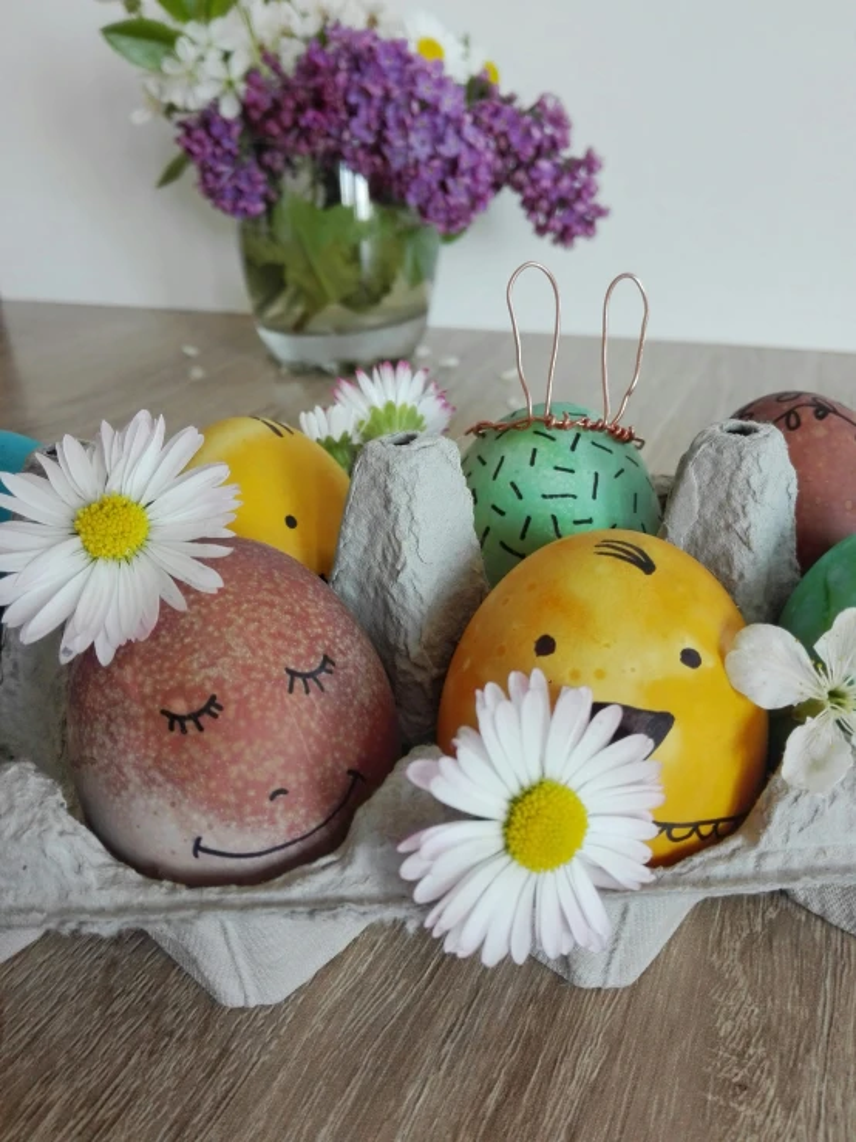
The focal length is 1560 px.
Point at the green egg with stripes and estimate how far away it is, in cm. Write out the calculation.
Pixel: (553, 487)
Opposite edges: (473, 498), (648, 473)
Size in pixels = sqrt((648 - 473)**2 + (498 - 473)**2) = 177 px
Actual size ~ 3.8 cm
Depth = focal length * actual size / size in pixels = 1560 * 3.8 / 177 = 33.5 cm
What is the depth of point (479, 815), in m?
0.260
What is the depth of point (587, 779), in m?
0.263
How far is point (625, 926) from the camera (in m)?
0.283
